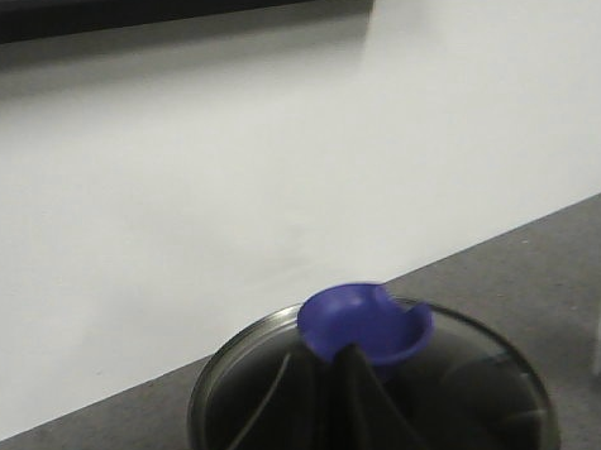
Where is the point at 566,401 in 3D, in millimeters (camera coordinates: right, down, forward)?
(206, 137, 480)

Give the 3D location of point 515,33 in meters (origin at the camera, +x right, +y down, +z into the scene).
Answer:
(0.217, -0.193, 0.623)

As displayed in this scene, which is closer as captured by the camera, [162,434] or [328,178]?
[162,434]

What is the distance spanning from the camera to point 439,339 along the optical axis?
33.2 cm

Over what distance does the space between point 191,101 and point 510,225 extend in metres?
0.42

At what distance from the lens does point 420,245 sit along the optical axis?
661 millimetres

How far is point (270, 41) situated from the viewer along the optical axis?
0.50 metres

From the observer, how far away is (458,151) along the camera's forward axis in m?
0.64

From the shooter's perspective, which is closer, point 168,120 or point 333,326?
point 333,326

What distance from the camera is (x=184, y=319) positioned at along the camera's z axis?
0.54 metres

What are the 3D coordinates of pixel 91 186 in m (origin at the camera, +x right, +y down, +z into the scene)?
(-0.151, -0.028, 0.460)

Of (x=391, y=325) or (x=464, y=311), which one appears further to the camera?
(x=464, y=311)

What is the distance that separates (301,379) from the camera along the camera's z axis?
0.325 ft

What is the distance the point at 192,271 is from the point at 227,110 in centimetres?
13.8

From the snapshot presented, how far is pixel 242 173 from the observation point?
52.0cm

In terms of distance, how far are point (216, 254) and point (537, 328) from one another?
29.6cm

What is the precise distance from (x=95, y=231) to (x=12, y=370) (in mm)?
120

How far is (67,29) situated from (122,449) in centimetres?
30.3

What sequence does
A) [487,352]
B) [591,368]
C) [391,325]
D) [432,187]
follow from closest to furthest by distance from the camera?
[391,325] → [487,352] → [591,368] → [432,187]

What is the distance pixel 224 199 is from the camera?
20.49 inches

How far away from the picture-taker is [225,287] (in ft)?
1.82

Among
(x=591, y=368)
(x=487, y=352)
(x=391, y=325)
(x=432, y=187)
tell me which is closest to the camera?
(x=391, y=325)

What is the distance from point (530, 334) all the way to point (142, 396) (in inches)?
13.46
